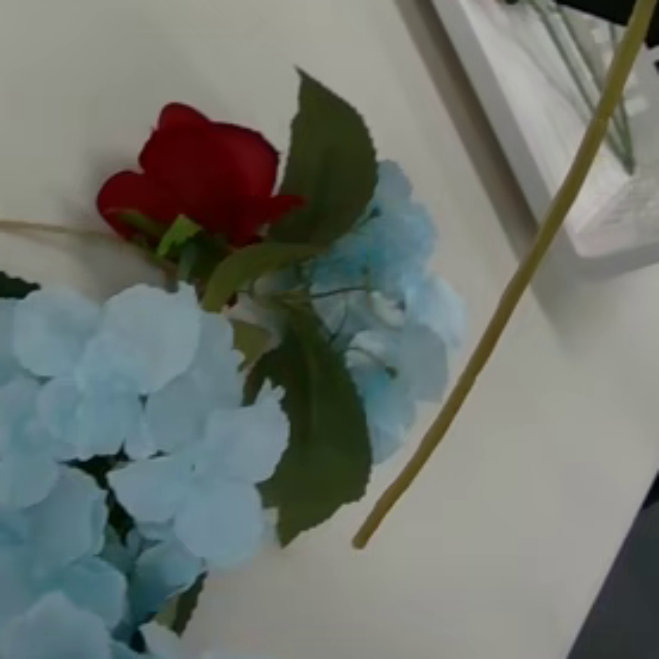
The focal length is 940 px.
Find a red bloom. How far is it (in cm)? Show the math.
Location: (229, 181)
Edge pixels: (144, 148), (256, 237)
Apparent size = sqrt((256 - 144)**2 + (237 - 148)**2) = 143 px
Actual size ~ 6.5 cm
Depth = focal length * actual size / apparent size = 940 * 6.5 / 143 = 42.7 cm
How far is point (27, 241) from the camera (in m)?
0.41
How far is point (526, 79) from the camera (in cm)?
77.7
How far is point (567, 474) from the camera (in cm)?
66.5
